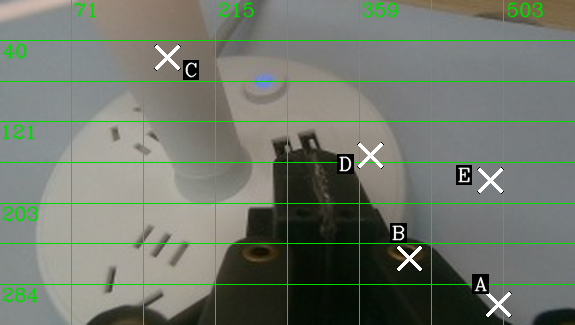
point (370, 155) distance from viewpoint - 13 cm
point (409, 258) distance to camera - 7 cm
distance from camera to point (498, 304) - 13 cm
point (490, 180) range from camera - 15 cm
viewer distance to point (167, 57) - 9 cm
